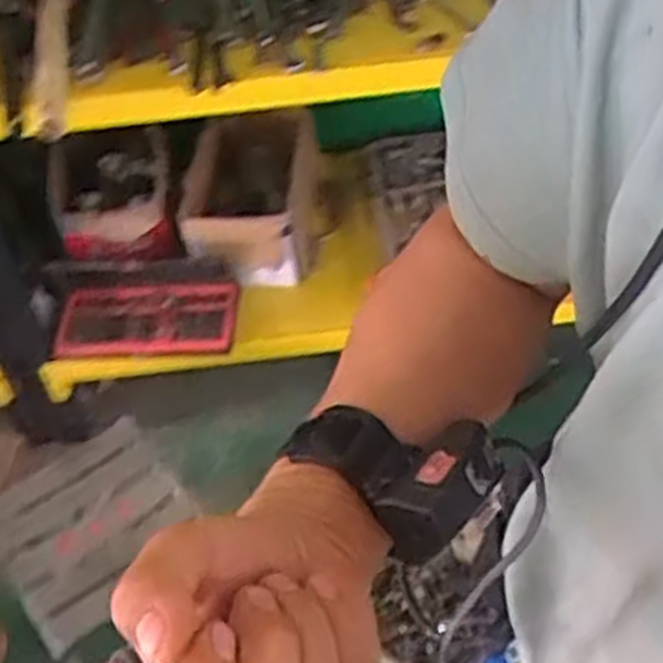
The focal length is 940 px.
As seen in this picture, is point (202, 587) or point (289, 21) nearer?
point (202, 587)

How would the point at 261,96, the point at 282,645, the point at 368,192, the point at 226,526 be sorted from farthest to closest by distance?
the point at 368,192, the point at 261,96, the point at 226,526, the point at 282,645

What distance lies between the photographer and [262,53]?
126.8 centimetres

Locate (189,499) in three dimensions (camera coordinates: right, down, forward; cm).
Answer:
(-20.9, 24.5, 139.4)

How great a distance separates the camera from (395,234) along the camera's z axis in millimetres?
1729

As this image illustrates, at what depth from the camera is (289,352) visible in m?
1.704

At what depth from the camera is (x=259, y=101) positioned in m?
1.258

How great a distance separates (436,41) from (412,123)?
61.3cm

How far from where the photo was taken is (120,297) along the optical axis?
1724 mm

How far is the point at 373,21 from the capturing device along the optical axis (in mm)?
1317

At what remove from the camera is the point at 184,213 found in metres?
1.574

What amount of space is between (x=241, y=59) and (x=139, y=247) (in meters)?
0.475

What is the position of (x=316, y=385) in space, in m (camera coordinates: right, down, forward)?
(-0.030, 0.107, 1.881)

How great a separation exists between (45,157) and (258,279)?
0.416 m

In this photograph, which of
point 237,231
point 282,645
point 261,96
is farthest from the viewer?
point 237,231

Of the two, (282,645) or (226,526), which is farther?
(226,526)

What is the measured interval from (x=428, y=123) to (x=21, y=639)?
3.957 ft

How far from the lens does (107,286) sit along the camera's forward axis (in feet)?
5.703

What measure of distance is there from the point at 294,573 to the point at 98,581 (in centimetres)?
103.4

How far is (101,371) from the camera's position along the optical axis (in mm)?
1659

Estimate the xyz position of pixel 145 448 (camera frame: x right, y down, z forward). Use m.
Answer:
(-0.284, 0.178, 1.448)

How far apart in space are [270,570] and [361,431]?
9.3 centimetres

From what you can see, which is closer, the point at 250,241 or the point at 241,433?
the point at 250,241
